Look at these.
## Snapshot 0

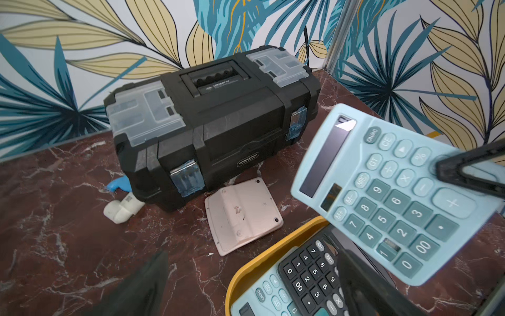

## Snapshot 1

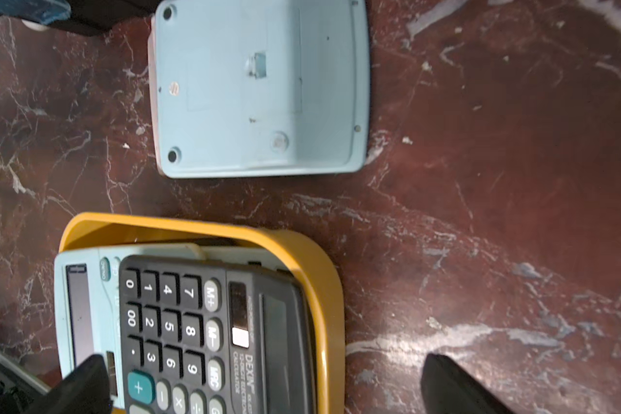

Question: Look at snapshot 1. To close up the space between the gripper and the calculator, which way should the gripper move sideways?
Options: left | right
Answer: left

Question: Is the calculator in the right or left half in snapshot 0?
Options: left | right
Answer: right

